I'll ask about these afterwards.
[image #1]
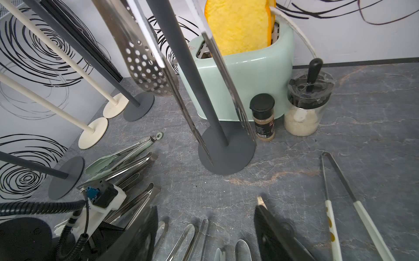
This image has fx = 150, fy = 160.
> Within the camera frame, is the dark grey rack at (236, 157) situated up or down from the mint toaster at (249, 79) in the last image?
down
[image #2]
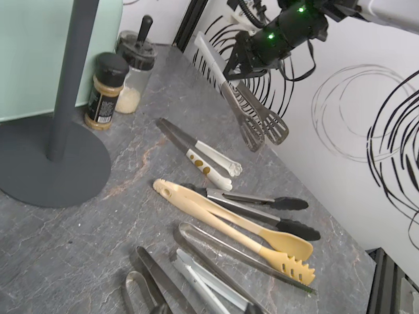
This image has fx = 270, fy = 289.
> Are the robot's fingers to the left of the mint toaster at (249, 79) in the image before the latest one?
yep
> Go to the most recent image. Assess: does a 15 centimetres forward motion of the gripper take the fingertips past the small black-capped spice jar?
nope
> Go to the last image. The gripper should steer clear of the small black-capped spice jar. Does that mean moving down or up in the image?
down
